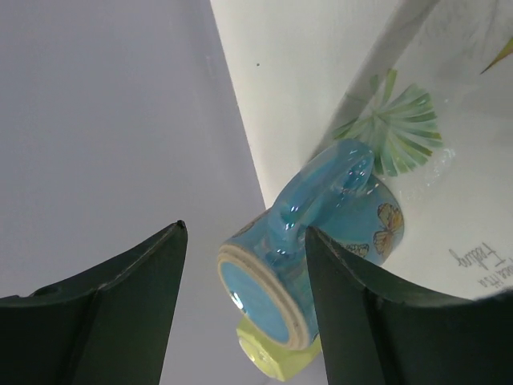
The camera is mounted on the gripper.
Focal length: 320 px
Direction to move the gripper sideways, toward the leaf-patterned tray at x=449, y=201: right.
The sideways direction that takes the gripper toward the blue mug at x=329, y=224 is right.
